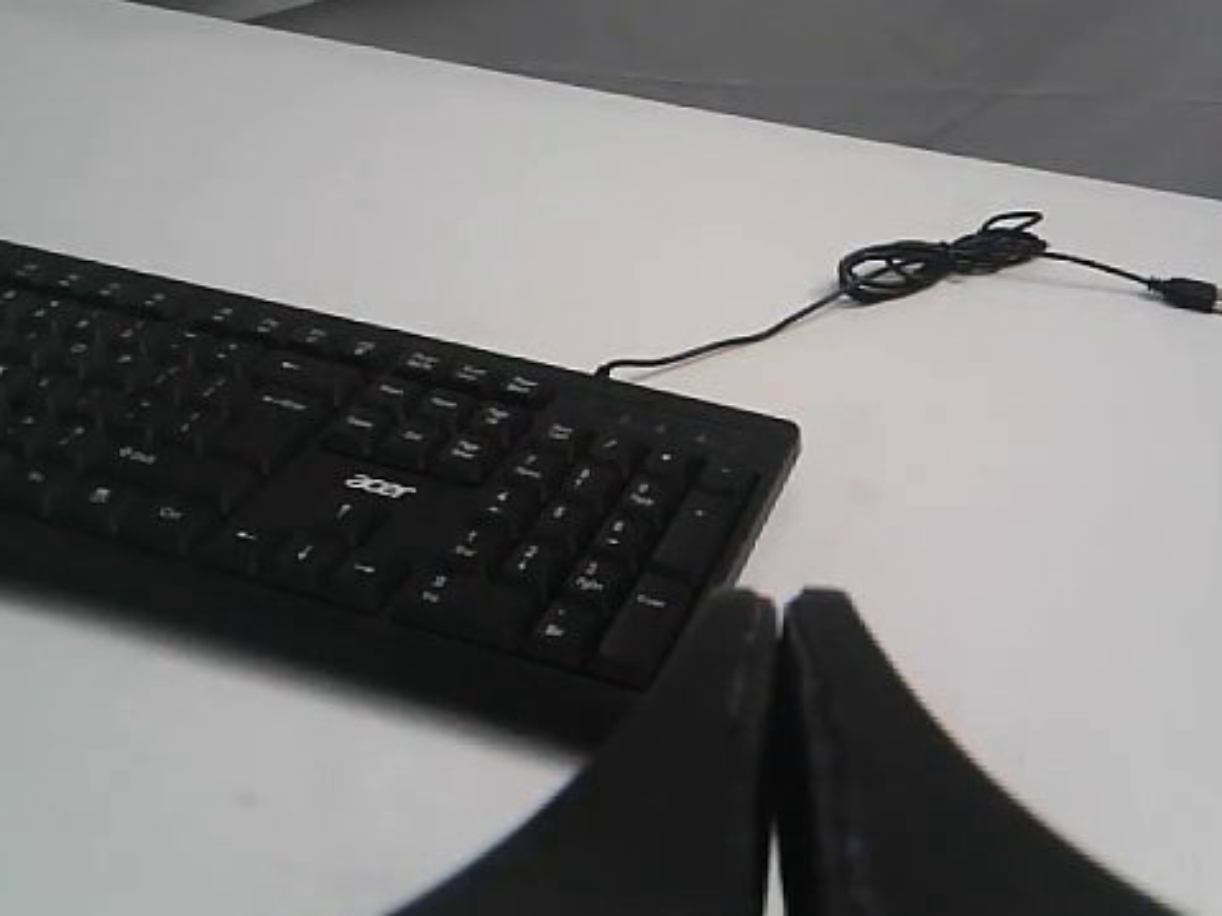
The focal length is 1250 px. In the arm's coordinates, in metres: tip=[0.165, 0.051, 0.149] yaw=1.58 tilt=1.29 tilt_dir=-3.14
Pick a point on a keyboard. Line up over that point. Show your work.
Keyboard: pixel (424, 519)
Spot straight below the gripper: below the picture
Gap right in the picture ≈ -0.092 m
Gap up in the picture ≈ 0.198 m
Picture right, in the arm's axes = (cos(yaw), sin(yaw)) = (cos(1.58), sin(1.58)) = (-0.009, 1.000)
Picture up, in the arm's axes = (-sin(yaw), cos(yaw)) = (-1.000, -0.009)
Move = gap right · picture right + gap up · picture up = -0.092 · (-0.009, 1.000) + 0.198 · (-1.000, -0.009) = (-0.197, -0.094) m
Target = tip + move = (0.165, 0.051) + (-0.197, -0.094) = (-0.032, -0.043) m
Distance to move = √((-0.197)² + (-0.094)²) = 0.218 m
Lined up before moving (within 0.02 m)? 0.218 ≥ 0.02, so no
